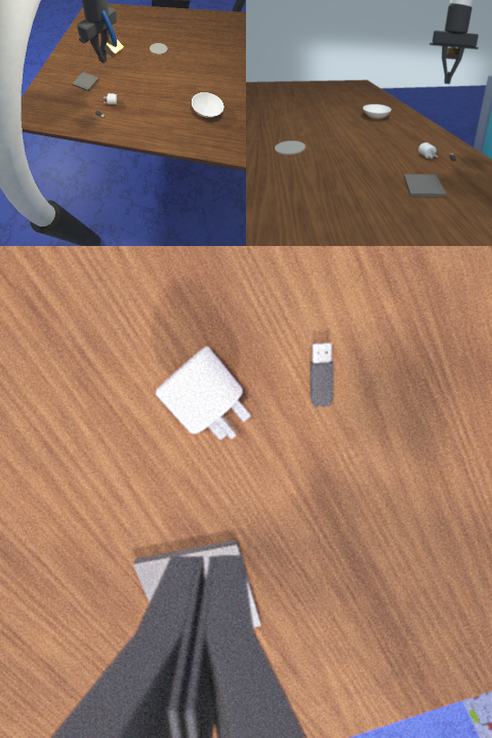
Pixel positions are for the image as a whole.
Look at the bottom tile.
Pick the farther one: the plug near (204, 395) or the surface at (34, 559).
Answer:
surface at (34, 559)
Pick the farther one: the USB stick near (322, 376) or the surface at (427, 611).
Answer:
surface at (427, 611)
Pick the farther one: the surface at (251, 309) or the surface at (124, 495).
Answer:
surface at (124, 495)
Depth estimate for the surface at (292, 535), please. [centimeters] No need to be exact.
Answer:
36
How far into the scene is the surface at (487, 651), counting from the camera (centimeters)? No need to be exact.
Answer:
42
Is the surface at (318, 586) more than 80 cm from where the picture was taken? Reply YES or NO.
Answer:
NO.
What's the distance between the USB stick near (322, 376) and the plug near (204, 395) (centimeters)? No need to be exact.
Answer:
8
